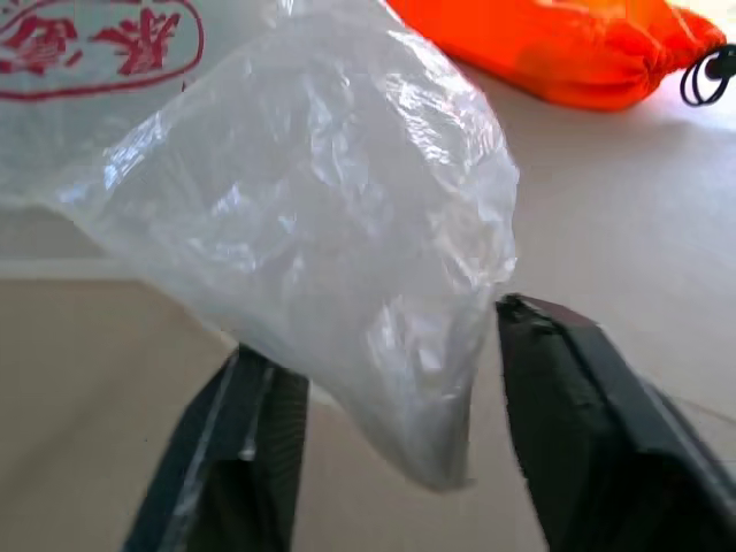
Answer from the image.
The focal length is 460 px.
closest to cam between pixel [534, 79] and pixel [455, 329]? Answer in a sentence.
Comparing pixel [534, 79] with pixel [455, 329], the nearer to the camera is pixel [455, 329].
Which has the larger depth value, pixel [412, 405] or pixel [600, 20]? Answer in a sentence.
In this photo, of pixel [412, 405] and pixel [600, 20], the more distant one is pixel [600, 20].
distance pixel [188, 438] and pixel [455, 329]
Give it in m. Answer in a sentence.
The estimated distance from pixel [455, 329] to pixel [188, 438] is 0.049 meters.
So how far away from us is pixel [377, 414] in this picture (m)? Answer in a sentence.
The depth of pixel [377, 414] is 0.072 meters.
